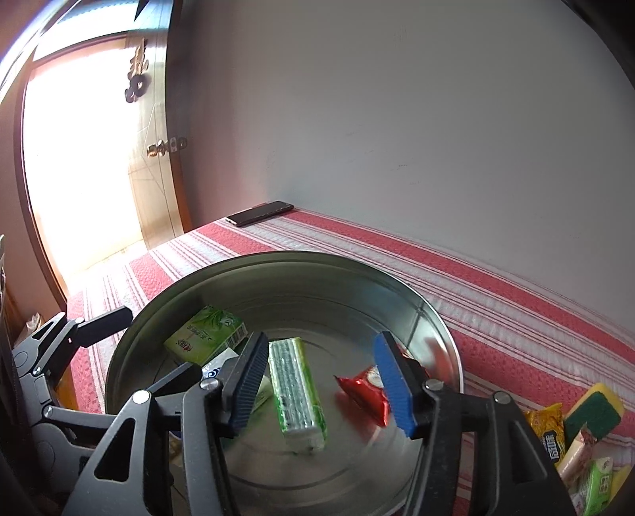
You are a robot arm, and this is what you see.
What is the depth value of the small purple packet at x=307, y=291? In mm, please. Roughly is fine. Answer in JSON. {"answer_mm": null}
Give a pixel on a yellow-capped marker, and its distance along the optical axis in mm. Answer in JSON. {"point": null, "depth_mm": null}
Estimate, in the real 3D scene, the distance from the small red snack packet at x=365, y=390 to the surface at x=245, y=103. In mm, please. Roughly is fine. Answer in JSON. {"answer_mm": 730}
